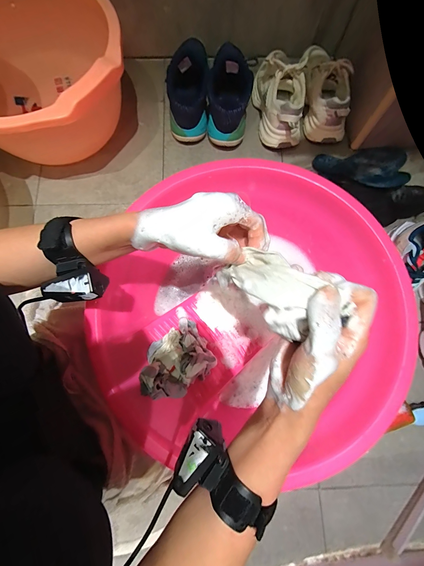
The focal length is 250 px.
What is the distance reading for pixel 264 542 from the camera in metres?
0.45

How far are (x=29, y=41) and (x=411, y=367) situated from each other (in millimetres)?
1001

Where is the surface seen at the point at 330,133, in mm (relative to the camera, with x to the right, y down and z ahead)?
(294, -369, 620)

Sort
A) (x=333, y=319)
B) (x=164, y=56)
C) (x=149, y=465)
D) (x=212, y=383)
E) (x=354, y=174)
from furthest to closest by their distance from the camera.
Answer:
(x=164, y=56), (x=354, y=174), (x=149, y=465), (x=212, y=383), (x=333, y=319)

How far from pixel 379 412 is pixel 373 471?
9.10 inches

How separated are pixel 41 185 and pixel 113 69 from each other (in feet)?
1.07

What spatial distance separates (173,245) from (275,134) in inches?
20.32

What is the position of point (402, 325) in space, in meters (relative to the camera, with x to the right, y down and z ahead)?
(0.292, 0.064, 0.384)

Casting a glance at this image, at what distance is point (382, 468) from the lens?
1.566 feet

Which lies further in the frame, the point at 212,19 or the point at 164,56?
the point at 164,56

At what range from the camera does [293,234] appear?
525 millimetres

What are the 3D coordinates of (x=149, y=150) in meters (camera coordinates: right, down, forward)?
(-0.159, -0.337, 0.641)

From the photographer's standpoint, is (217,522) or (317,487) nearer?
(217,522)

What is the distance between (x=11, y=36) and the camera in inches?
22.15

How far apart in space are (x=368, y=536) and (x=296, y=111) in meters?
0.86

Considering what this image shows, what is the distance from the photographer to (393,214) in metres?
0.60

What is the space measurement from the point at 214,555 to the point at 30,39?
96.7 cm

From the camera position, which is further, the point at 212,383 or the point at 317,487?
the point at 317,487

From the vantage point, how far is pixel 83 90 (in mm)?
437

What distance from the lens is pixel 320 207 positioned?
45.5 cm

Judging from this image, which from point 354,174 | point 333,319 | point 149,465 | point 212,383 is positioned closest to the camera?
point 333,319

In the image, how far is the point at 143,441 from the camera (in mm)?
337

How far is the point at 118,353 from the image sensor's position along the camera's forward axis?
373 mm
